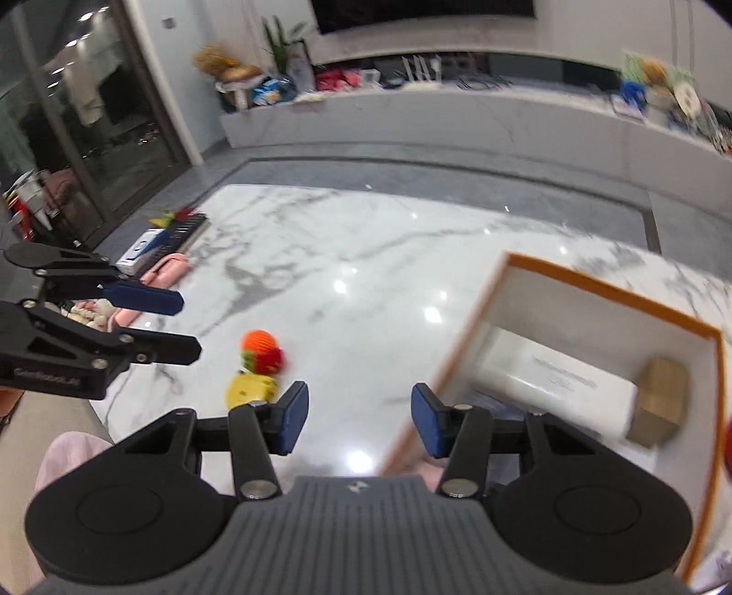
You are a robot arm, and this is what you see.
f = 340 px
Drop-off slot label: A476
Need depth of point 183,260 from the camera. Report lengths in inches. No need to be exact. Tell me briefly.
Point 183,260 is at a depth of 21 in.
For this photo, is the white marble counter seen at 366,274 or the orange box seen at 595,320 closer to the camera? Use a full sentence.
Of the orange box seen at 595,320 and the white marble counter seen at 366,274, the one nearer the lens is the orange box.
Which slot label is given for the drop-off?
A476
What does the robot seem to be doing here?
packing or unpacking a box
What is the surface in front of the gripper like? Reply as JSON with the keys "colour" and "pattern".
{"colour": "white", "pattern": "grey marble veins"}
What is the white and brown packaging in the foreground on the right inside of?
a large open box
